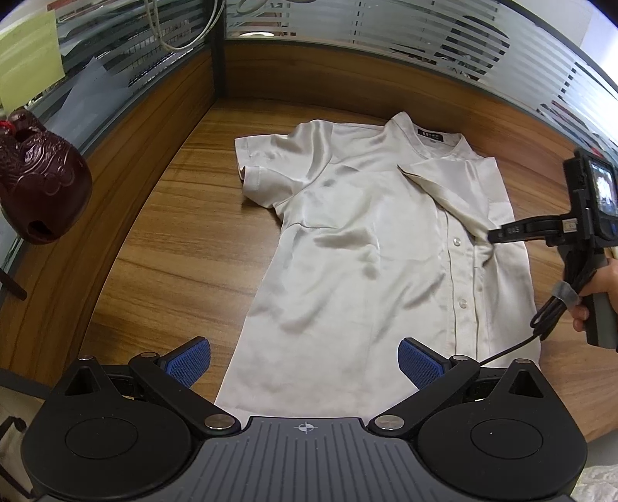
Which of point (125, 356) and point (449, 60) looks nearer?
point (125, 356)

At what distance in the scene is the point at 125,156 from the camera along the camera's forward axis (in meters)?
0.26

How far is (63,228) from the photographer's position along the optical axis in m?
0.14

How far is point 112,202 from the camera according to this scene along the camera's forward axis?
25.4cm

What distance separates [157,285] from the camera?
26.7 cm

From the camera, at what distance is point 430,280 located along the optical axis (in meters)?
0.30

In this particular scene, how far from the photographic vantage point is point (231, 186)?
34.5cm

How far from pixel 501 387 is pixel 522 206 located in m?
0.51

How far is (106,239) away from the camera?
257 millimetres

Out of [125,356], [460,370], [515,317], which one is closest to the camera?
[460,370]

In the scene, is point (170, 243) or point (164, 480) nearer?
point (164, 480)

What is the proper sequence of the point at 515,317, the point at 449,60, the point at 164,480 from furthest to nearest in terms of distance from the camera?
the point at 449,60 → the point at 515,317 → the point at 164,480

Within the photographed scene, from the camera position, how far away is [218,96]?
1.447 feet

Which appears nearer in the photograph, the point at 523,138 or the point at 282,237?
the point at 282,237

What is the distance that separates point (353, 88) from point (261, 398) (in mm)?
480

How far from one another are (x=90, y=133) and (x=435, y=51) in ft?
1.73

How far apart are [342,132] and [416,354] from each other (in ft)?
1.27

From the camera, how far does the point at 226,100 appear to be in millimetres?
450

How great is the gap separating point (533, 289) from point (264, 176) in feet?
1.32

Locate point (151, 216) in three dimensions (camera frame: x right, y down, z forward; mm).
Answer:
(-192, -54, 309)

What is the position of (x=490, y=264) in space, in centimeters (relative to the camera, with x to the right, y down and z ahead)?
(23.9, 0.6, 32.8)

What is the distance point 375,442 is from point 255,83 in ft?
1.70

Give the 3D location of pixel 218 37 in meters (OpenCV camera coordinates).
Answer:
(-0.147, -0.358, 0.342)
